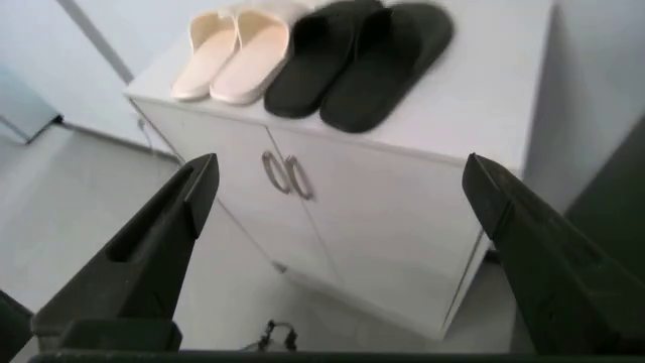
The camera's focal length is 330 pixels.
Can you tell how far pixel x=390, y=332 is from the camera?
99.1 centimeters
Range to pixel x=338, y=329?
102.4 centimeters
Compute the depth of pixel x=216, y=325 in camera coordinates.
110.6 centimeters
